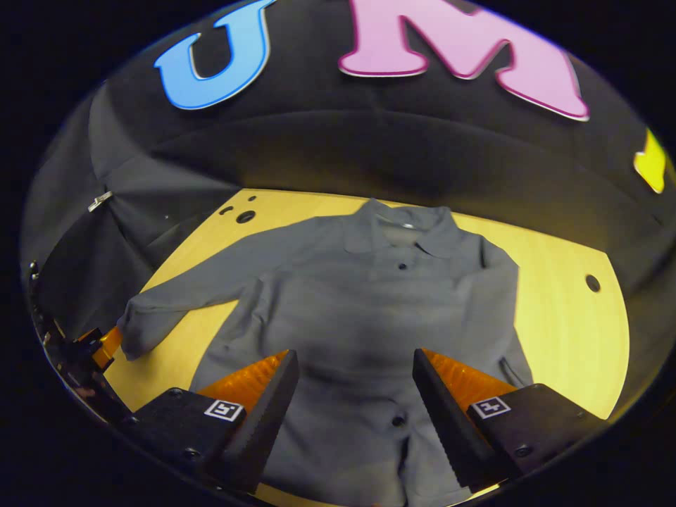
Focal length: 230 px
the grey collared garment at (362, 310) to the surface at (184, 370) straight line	0.311 m
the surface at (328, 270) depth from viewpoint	0.356 m
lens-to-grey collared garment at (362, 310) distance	0.291 m
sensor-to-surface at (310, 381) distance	0.221 m
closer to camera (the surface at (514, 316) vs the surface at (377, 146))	the surface at (514, 316)
